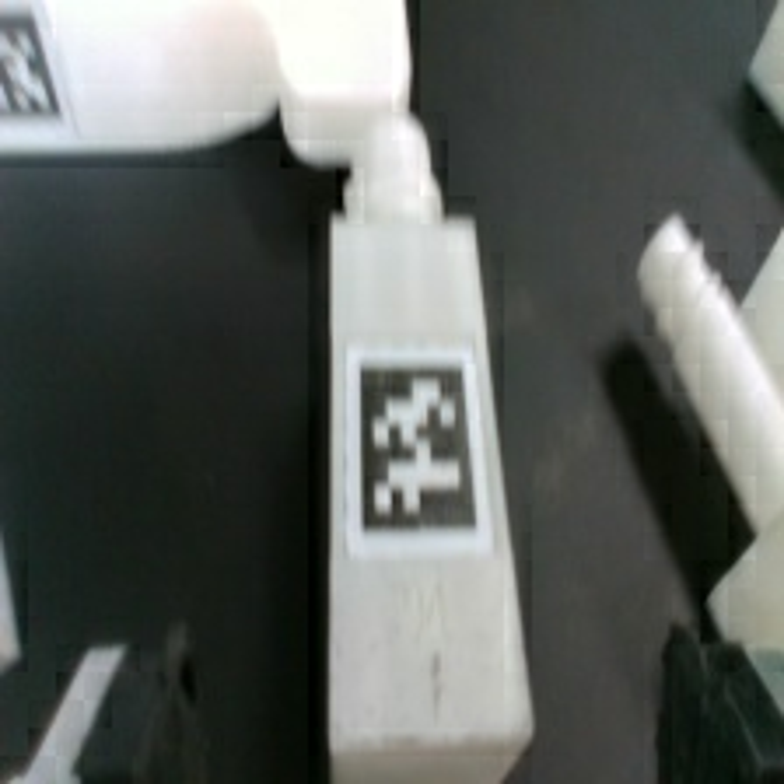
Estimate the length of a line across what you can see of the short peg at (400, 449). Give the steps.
Actual span ≈ 2.9 cm
Edge pixels: (334, 449), (498, 449)
Span in the image = 498 - 334 = 164 px
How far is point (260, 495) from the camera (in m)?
0.12
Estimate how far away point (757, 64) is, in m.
0.19
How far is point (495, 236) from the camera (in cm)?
15.6
